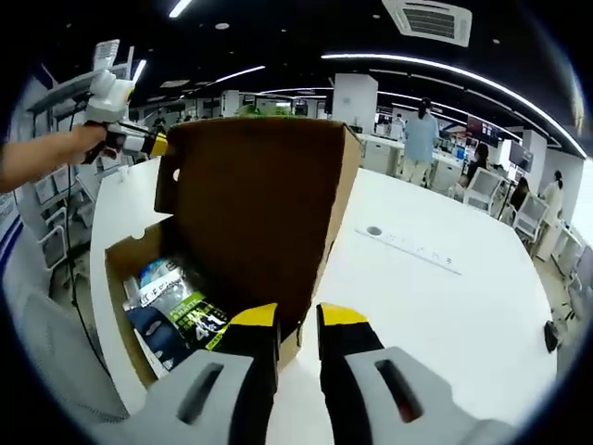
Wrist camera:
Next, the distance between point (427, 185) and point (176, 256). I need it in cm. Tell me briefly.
The distance of point (427, 185) from point (176, 256) is about 308.3 cm.

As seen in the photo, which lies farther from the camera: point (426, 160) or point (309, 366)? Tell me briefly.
Given point (426, 160) and point (309, 366), the farther one from the lens is point (426, 160).

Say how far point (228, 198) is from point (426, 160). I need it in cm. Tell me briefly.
The distance separating point (228, 198) and point (426, 160) is roughly 267.1 cm.

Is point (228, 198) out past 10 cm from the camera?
Yes.

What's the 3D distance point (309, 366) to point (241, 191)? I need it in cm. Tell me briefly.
A string stretched from point (309, 366) to point (241, 191) would measure 22.5 cm.

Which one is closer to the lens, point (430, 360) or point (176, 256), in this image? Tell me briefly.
Depth-wise, of point (430, 360) and point (176, 256), the nearer is point (430, 360).

